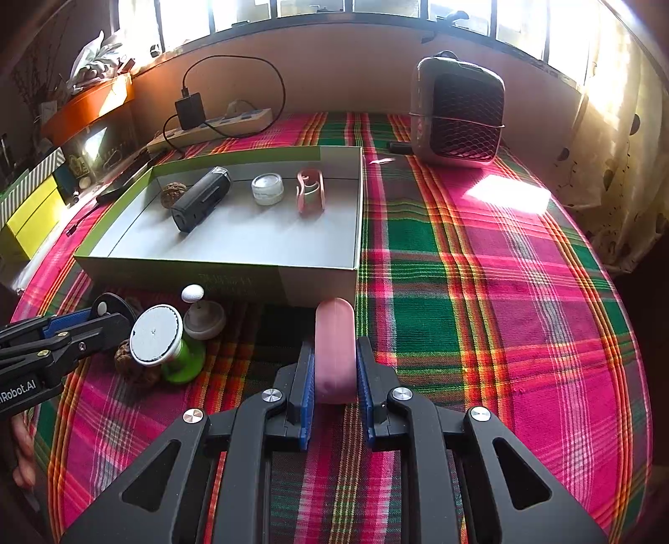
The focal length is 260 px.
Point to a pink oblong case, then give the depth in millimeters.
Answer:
[335,347], 106 millimeters

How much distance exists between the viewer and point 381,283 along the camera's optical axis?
15.6cm

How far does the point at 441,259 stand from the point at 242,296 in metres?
0.132

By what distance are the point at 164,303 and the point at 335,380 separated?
128 mm

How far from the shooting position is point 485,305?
14.2 centimetres

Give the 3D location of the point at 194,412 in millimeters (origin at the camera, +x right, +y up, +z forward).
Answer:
(-44, -42, 65)

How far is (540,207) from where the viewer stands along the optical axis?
0.723 feet

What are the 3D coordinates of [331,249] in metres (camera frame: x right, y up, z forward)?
(-0.001, 0.021, 0.173)

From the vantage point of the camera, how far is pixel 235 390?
4.54 inches

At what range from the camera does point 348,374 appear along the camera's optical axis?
0.330ft

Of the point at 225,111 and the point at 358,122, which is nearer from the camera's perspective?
the point at 358,122

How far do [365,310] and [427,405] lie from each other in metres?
0.078

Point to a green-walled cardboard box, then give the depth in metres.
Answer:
[218,272], 0.126 metres

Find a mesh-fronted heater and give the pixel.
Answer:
(458, 113)

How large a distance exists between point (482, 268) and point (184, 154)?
0.439 m

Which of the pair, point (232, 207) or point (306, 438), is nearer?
point (306, 438)

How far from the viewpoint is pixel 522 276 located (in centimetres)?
15.5

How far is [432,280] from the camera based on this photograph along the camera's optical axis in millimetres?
155

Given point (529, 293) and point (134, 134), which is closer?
point (529, 293)

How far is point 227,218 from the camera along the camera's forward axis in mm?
201

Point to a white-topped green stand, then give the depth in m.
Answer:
(159, 343), 0.097 m
